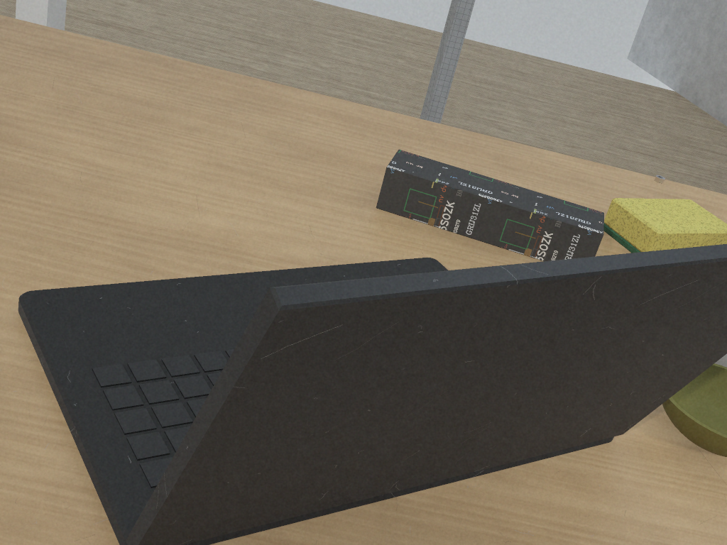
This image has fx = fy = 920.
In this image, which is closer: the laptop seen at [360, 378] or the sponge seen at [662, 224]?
laptop
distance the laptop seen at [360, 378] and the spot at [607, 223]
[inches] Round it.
22
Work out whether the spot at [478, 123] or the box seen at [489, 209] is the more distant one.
spot at [478, 123]
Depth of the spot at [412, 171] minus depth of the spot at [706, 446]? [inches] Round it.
8
